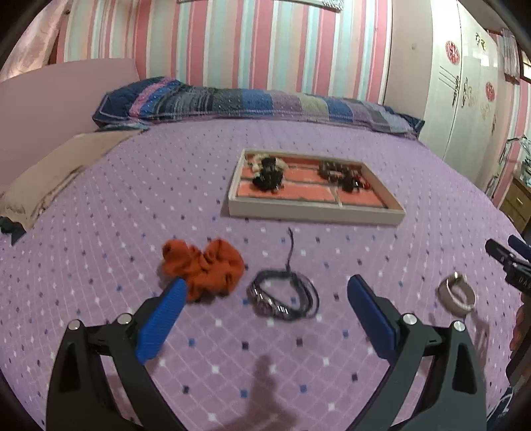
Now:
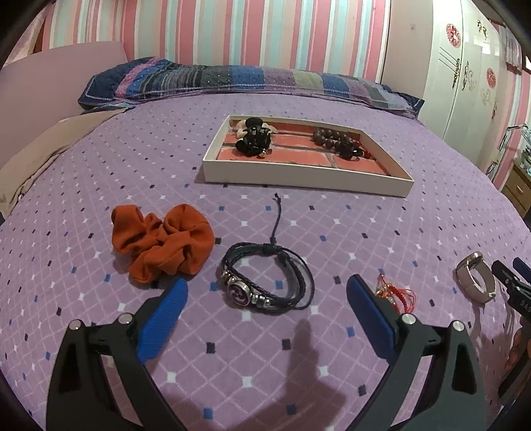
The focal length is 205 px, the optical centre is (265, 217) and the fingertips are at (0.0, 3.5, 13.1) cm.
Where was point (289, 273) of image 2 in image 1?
[300, 291]
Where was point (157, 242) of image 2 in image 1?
[200, 269]
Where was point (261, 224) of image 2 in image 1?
[278, 254]
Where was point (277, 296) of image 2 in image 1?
[292, 308]
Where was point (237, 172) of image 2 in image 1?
[256, 209]
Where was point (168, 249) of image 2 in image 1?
[213, 276]
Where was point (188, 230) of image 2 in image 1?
[226, 261]
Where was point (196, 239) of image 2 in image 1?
[232, 267]
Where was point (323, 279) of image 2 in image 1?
[326, 296]
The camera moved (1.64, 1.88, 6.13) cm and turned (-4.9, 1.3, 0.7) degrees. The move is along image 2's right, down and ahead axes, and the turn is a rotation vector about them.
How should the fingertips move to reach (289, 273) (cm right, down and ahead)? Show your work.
Same point in image 1: (300, 291)
Lens distortion: small
With the camera's turn undone = (300, 291) rotated by (4.9, -1.3, -0.7) degrees = (295, 271)
Shift in x = 295 − 289 = 6 px, too small to triangulate
Estimated depth ≈ 17.4 cm
Right of the camera ≈ 2.0 cm
Down from the camera ≈ 4.9 cm
From the fingertips = (right, down, depth) − fingertips = (2.0, 4.9, 17.4) − (0.0, 3.5, 13.1) = (2.0, 1.4, 4.3) cm
If I closed now, would that point be between the fingertips? no
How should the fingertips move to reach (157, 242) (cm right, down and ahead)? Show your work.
Same point in image 1: (200, 269)
Lens distortion: too large to triangulate
Estimated depth ≈ 15.3 cm
Right of the camera ≈ -9.1 cm
Down from the camera ≈ 2.1 cm
From the fingertips = (right, down, depth) − fingertips = (-9.1, 2.1, 15.3) − (0.0, 3.5, 13.1) = (-9.1, -1.4, 2.2) cm
If I closed now, would that point be between the fingertips? no
